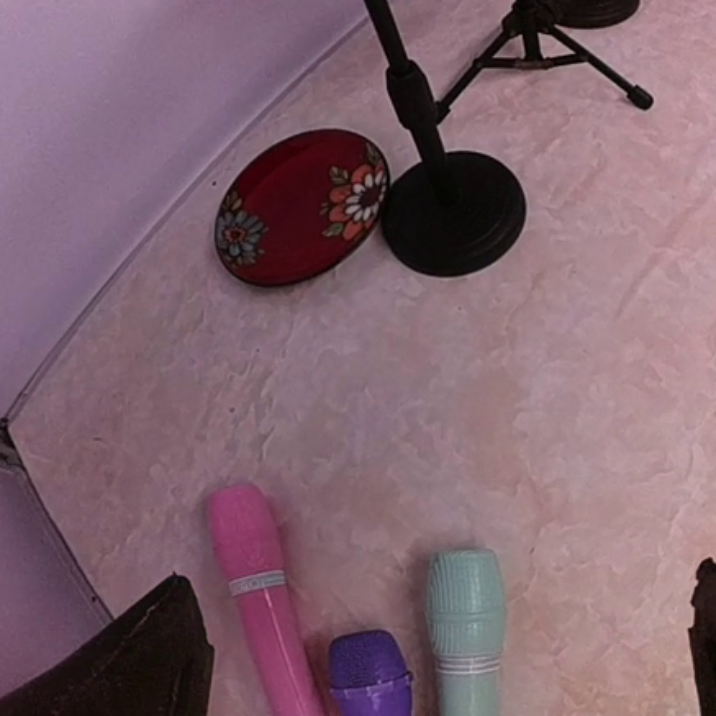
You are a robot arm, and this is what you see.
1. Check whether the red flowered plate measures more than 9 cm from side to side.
Yep.
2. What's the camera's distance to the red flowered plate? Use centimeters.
47.2
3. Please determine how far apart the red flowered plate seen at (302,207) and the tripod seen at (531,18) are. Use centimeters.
24.8
